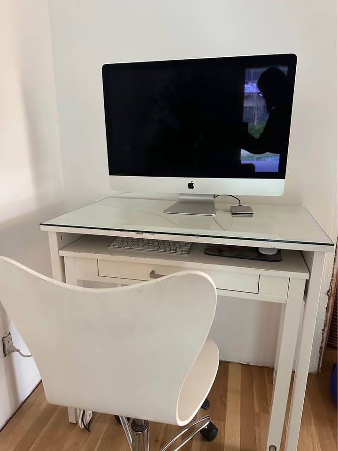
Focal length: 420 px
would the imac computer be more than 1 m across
No.
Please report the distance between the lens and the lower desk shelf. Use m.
1.4 m.
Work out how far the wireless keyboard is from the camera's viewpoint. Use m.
1.4 m.
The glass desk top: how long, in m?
0.9 m.
